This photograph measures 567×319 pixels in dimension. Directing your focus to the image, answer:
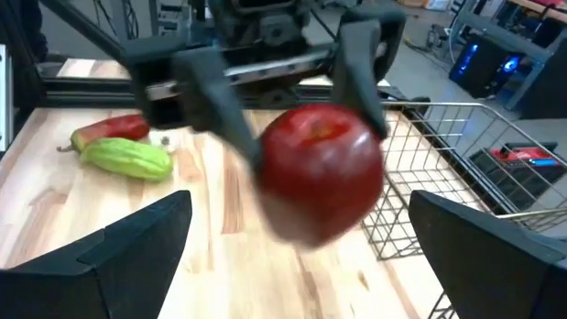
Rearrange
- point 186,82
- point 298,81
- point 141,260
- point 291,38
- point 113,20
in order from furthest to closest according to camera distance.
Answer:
point 113,20, point 298,81, point 291,38, point 186,82, point 141,260

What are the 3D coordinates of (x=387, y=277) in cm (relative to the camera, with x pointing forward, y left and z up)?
(37.0, -12.9, -14.5)

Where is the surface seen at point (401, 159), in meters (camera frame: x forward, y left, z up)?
(0.553, -0.218, -0.001)

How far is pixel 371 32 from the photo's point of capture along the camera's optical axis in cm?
18.7

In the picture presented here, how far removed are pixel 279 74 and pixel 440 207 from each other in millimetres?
143

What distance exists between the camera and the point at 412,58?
3.370 m

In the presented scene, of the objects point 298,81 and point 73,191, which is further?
point 73,191

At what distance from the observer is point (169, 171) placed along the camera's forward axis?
41.4cm

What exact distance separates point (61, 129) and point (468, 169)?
0.691m

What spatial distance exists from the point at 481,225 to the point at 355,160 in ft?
0.224

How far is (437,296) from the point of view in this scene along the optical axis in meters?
0.361

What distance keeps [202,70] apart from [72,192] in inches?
12.92

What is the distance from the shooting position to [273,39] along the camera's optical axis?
0.193 meters

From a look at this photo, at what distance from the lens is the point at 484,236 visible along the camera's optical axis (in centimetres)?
7.5

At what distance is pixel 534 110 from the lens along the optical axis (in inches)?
108.96

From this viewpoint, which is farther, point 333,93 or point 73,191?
point 73,191

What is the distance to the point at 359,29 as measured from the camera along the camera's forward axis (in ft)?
0.609

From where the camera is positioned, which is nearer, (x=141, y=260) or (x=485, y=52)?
(x=141, y=260)

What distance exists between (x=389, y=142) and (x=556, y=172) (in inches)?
60.37

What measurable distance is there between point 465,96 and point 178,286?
3.179m

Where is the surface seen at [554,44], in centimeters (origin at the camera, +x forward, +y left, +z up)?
(239.7, -218.4, 92.5)

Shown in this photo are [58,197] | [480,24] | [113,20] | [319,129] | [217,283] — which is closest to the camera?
[319,129]

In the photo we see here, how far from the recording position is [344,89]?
0.638 feet
